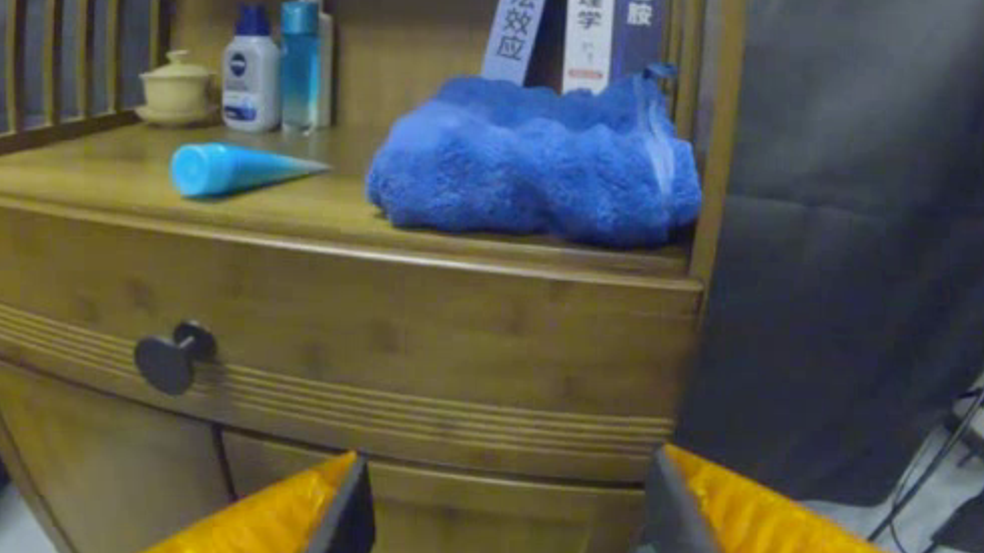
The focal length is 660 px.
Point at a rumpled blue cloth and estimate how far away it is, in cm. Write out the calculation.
Pixel: (538, 161)
Edges: (370, 172), (694, 156)
Size in the image = √((694 − 370)² + (172 − 156)²) = 324 px
True size ≈ 16.1 cm
Distance = focal length × true size ÷ size in the image = 660 × 16.1 ÷ 324 = 32.8 cm
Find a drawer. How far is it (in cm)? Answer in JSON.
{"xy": [343, 333], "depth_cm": 33.3}
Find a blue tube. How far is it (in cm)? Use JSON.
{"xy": [239, 167], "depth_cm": 37.6}
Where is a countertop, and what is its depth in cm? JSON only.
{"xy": [119, 173], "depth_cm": 41.5}
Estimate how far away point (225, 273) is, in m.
0.329
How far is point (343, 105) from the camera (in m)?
0.678
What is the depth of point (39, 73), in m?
0.485
